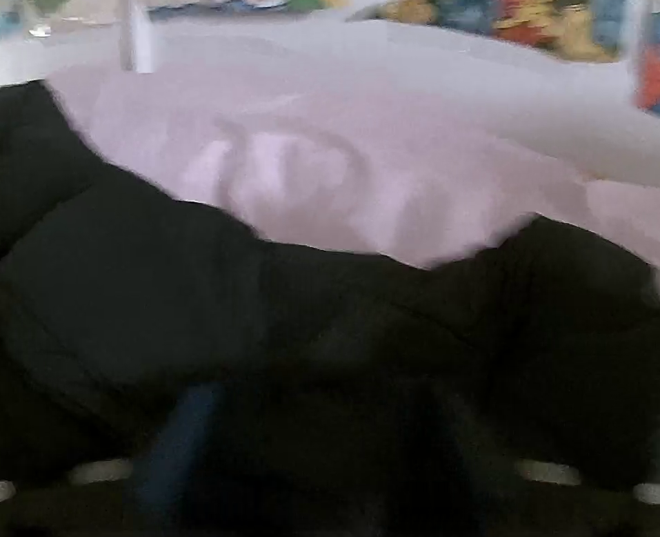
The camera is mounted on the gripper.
the point at [117, 76] depth from viewpoint: 370 mm.
measured distance the point at [323, 386] to the point at [587, 15]: 373 mm.
depth diff the point at [12, 21] - the point at [418, 164]: 210 mm.
sensor-to-point at [289, 221] distance: 233 mm.
closer: the point at [323, 386] or the point at [587, 15]: The point at [323, 386].
the point at [183, 189] z-depth: 244 mm.
